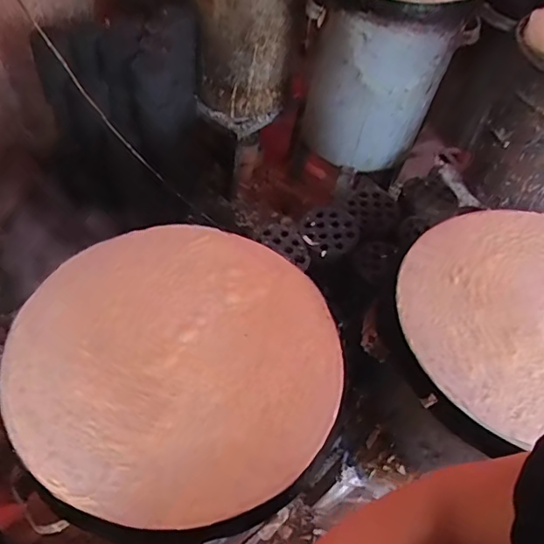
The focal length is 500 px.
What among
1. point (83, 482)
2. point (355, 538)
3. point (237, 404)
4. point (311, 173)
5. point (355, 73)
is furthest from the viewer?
point (311, 173)

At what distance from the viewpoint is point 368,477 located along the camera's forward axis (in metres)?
0.994

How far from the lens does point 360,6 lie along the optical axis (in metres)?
1.407

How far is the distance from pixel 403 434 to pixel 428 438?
54mm

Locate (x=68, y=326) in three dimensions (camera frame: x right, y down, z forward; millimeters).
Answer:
(-239, 64, 564)

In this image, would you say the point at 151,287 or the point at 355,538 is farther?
the point at 151,287

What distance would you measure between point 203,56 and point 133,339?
4.613 feet

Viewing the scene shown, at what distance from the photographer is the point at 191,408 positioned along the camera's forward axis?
1.699 ft

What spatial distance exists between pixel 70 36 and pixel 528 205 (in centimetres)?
131.6

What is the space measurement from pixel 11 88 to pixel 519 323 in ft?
6.160

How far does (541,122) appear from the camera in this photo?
132.5 centimetres

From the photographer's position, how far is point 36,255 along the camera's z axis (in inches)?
71.36

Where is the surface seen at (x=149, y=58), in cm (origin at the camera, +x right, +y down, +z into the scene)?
(-32.2, -55.2, 133.3)

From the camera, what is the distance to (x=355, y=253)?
0.839 metres

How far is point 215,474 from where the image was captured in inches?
19.03

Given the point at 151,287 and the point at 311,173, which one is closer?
the point at 151,287

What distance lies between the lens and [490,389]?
63.3 cm

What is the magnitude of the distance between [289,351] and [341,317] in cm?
29.9

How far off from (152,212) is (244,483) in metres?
1.235

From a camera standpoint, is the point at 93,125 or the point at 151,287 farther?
the point at 93,125

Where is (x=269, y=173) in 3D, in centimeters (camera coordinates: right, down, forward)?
(-1.7, -40.6, 215.2)

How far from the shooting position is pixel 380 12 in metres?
1.378

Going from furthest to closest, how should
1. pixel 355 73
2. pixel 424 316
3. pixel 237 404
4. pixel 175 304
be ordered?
pixel 355 73 > pixel 424 316 > pixel 175 304 > pixel 237 404
